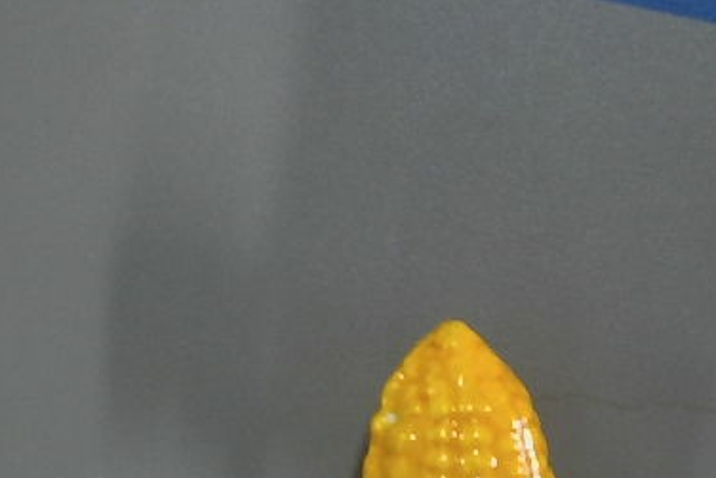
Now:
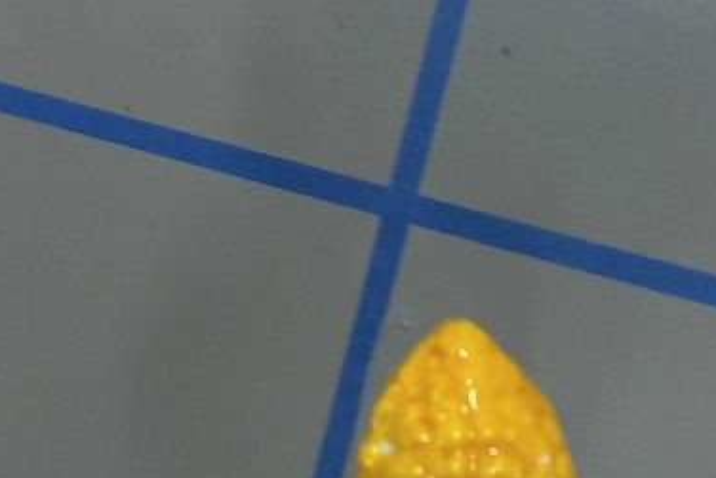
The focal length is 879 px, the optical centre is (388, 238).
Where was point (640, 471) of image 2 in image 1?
[153, 167]
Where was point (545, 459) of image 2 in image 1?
moved
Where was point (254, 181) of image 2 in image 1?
out of view
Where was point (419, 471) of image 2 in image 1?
moved
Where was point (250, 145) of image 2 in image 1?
out of view
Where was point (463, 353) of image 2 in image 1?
moved
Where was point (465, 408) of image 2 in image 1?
moved
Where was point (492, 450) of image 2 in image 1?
moved
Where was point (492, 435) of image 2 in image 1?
moved
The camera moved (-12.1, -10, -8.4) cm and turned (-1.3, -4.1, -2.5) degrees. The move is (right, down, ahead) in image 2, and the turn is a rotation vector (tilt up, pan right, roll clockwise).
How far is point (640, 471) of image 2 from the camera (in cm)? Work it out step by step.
Same point in image 1: (153, 167)
Lens distortion: small
Corrected for the turn = (153, 167) rotated by (1.3, 4.1, 2.5) degrees = (222, 140)
Shift in x = 222 - 640 = -418 px
Pixels from centre = 222 - 388 = -166 px
Depth = (focal length * move right - pixels from centre * move ahead) / shift = (879 * (-12.1) - (-166) * (-8.4)) / (-418) = (-10635.9 - 1394.4) / (-418) = -12030.3 / (-418) = 28.8 cm
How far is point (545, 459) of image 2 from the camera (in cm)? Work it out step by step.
Same point in image 1: it moved, so can't triangulate
Depth ≈ 17.7 cm
